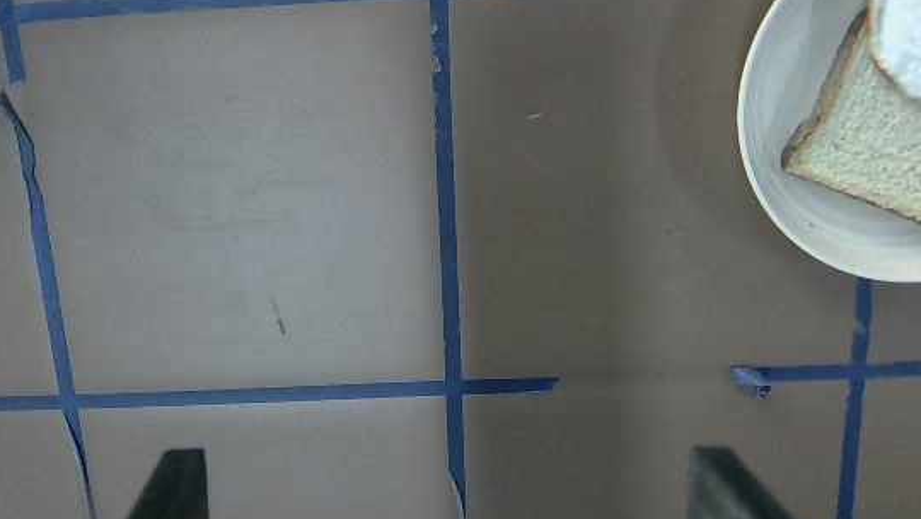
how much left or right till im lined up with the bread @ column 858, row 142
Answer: Probably 0.240 meters right.
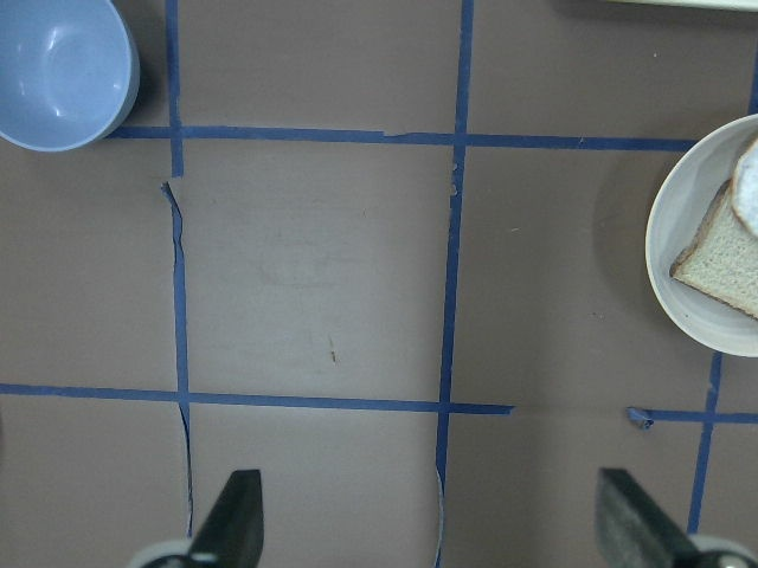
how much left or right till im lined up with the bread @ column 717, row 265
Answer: Probably 0.263 meters right.
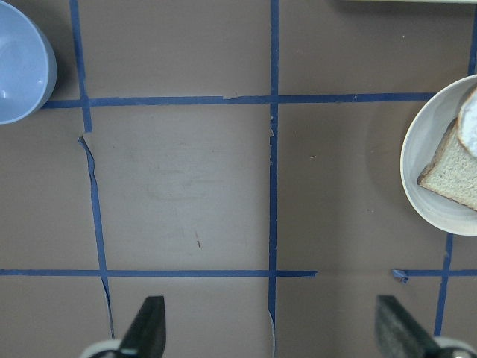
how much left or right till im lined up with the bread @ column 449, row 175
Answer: Probably 0.246 meters right.
